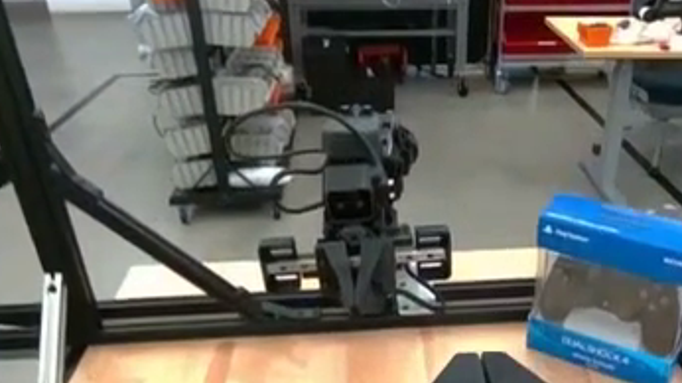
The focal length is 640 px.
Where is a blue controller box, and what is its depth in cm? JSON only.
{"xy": [623, 255], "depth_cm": 64.2}
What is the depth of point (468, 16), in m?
3.96
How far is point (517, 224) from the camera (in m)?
2.61
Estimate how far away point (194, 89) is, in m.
2.53
